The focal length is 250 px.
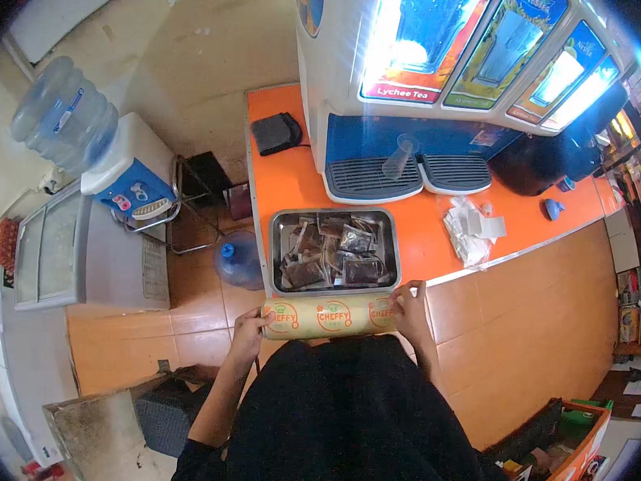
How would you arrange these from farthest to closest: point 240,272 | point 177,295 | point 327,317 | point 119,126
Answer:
1. point 177,295
2. point 240,272
3. point 119,126
4. point 327,317

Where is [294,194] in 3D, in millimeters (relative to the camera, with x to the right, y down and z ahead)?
(-69, -123, 653)

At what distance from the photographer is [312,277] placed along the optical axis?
1.902ft

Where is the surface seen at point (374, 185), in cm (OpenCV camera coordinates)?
(13.5, -13.6, 59.5)

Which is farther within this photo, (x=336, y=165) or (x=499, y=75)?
(x=336, y=165)

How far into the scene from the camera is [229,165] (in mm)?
1193

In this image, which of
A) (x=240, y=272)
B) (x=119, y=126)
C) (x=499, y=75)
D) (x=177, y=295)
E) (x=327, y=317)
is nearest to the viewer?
(x=499, y=75)

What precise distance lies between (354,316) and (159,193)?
0.849m

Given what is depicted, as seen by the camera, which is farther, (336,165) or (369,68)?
(336,165)

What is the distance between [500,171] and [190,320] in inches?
67.94

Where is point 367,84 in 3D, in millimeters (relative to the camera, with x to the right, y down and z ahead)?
(58, -190, 253)

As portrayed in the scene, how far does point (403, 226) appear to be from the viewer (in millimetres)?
645

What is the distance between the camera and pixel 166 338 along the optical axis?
4.148 ft

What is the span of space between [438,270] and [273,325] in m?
0.441

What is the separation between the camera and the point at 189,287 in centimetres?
133.5

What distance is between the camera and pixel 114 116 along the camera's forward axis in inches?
19.42

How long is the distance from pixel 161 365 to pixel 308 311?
1.343 m

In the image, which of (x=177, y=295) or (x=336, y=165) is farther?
(x=177, y=295)

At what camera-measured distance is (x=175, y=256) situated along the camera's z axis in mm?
1307

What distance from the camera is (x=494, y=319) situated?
1311 mm

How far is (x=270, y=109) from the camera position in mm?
731

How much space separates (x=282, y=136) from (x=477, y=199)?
665 mm

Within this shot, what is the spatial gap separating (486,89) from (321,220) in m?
0.470
